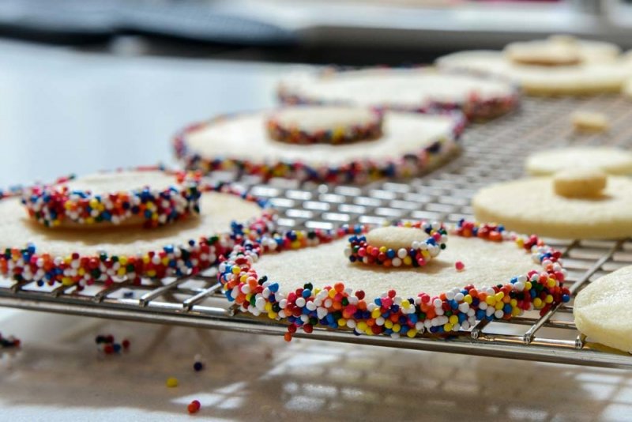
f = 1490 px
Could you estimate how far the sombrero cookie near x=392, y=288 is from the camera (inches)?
11
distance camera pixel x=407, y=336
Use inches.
11
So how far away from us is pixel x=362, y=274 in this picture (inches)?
12
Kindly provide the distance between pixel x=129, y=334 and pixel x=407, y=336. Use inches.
3
